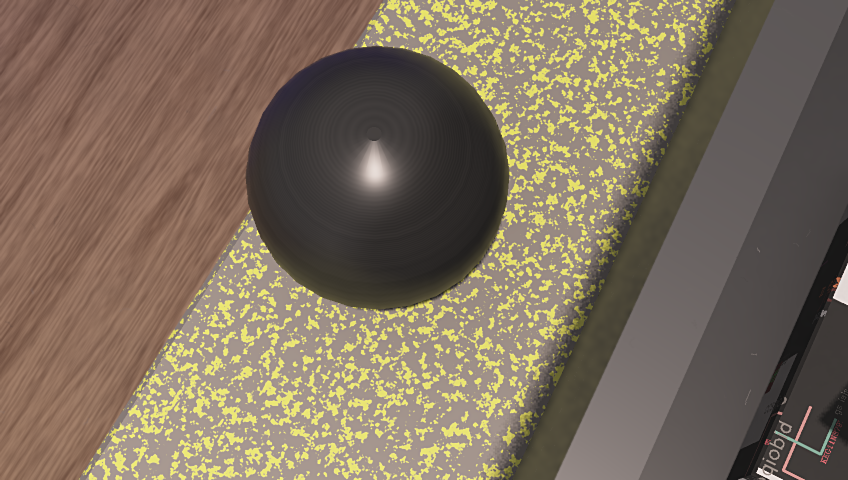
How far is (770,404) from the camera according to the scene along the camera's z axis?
307 mm

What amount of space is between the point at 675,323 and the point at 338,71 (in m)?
0.148

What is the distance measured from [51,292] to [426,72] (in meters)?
1.025

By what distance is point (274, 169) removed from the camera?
286 mm

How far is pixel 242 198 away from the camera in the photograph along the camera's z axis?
50.20 inches

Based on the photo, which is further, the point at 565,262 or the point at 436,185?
the point at 565,262

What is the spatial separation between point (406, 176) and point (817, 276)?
11.4 cm

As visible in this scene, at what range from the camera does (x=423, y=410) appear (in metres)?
0.324

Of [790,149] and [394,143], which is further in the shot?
[790,149]

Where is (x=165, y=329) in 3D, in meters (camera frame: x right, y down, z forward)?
(-0.240, 0.083, 1.241)

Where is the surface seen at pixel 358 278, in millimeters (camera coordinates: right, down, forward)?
(-14, 8, 288)

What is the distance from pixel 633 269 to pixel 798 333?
0.413 ft

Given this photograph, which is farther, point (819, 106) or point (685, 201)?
point (819, 106)

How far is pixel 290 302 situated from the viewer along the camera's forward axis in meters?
0.330

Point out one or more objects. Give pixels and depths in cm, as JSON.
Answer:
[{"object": "ball", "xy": [377, 177], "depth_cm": 27.7}]

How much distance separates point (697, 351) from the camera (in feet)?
1.065

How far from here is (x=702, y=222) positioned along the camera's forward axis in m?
0.159

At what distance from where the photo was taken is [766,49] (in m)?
0.165
